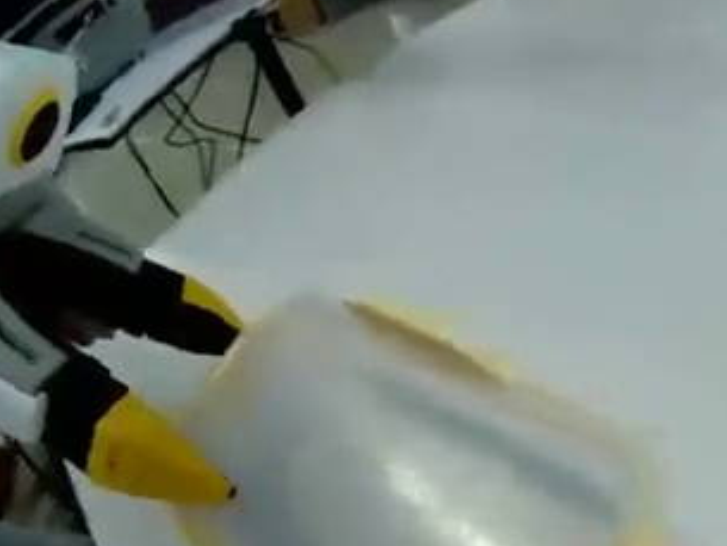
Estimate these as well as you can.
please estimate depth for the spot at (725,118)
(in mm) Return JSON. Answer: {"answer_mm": 301}
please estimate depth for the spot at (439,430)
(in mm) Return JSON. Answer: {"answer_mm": 175}
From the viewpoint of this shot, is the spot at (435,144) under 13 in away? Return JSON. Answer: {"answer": false}
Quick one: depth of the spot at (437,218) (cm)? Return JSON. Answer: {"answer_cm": 33.7}
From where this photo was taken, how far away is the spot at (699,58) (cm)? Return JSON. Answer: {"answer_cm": 38.0}
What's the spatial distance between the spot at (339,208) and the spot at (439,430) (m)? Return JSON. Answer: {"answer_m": 0.253}
